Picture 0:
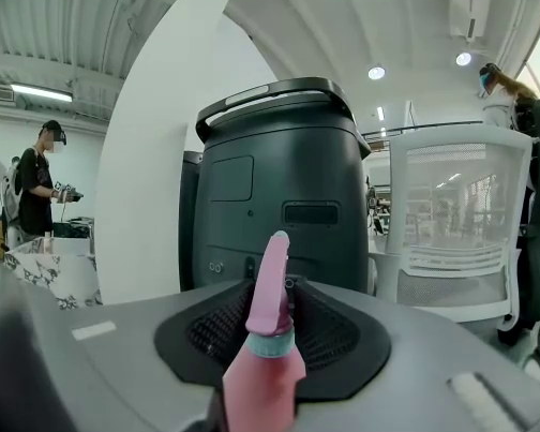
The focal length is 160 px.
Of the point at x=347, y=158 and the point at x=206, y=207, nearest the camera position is the point at x=347, y=158.
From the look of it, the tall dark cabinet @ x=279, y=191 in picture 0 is 14.6 in from the camera.
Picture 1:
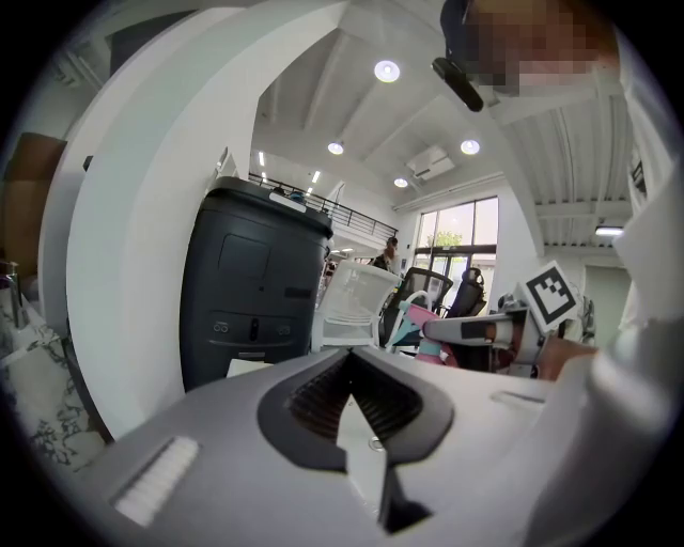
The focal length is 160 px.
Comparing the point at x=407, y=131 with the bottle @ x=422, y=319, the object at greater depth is the point at x=407, y=131.
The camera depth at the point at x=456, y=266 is 183.6 in.
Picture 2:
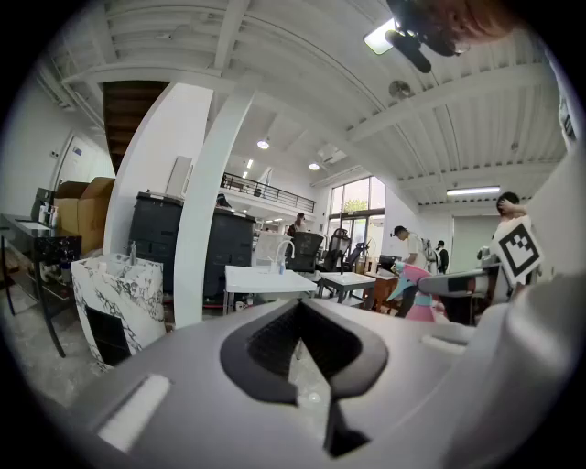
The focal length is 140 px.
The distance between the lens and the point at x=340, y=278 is 61.8 in.
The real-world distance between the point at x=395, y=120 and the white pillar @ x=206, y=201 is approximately 84.0 in.
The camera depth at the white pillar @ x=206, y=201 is 35.8 in.
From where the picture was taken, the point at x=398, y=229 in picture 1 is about 266.9 in away.
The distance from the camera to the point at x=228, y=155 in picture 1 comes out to 51.0 in.
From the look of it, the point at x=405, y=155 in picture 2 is 73.7 in from the camera.
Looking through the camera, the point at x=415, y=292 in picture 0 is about 12.9 in away.
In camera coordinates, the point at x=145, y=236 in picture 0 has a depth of 15.4 in.
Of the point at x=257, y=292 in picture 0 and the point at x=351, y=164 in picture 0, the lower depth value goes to the point at x=257, y=292 in picture 0.
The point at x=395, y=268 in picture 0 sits 14.5 in from the camera.
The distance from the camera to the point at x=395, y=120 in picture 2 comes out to 44.3 in.
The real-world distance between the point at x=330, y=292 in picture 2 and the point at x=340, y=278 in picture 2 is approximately 27.7 in.
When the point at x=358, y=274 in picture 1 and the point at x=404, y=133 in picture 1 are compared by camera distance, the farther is the point at x=404, y=133 in picture 1.
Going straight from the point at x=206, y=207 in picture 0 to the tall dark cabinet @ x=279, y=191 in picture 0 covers 9.5 in.
